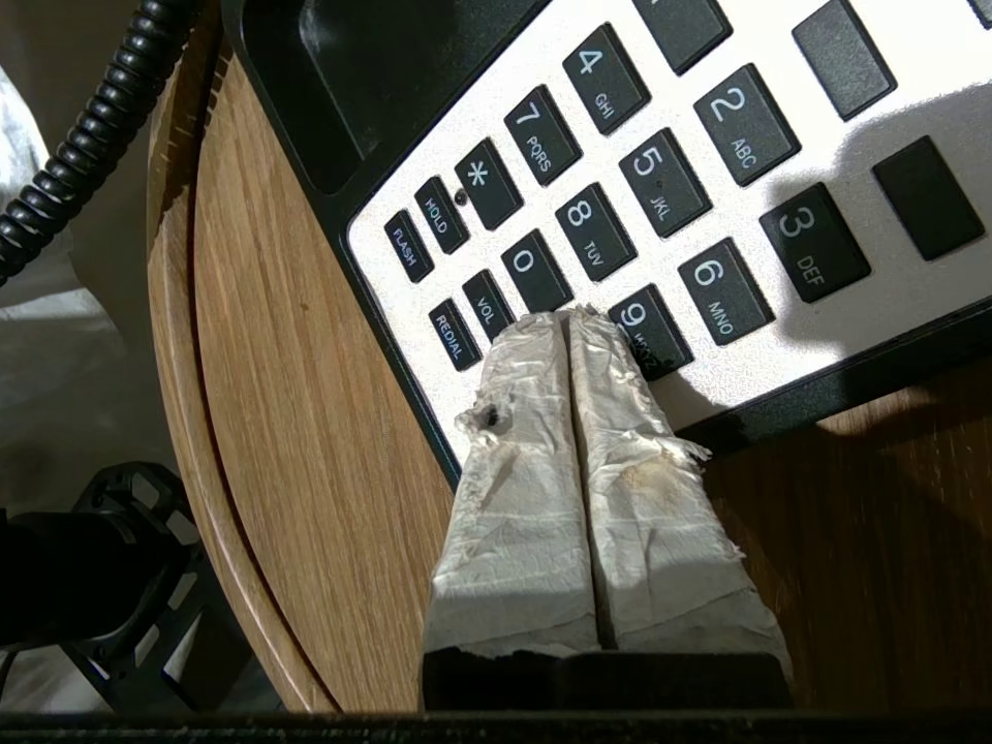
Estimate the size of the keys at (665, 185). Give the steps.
Actual span ≈ 1.5 cm
Edges: (642, 144), (687, 223)
Span in pixels = √((687 − 642)² + (223 − 144)²) = 91 px
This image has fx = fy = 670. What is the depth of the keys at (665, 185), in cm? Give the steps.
Depth = focal length × actual span ÷ span in pixels = 670 × 1.5 ÷ 91 = 11.0 cm
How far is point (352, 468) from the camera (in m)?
0.220
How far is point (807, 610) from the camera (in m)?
0.149
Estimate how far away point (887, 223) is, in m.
0.089
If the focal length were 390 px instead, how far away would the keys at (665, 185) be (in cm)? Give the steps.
Depth = focal length × actual span ÷ span in pixels = 390 × 1.5 ÷ 91 = 6.4 cm
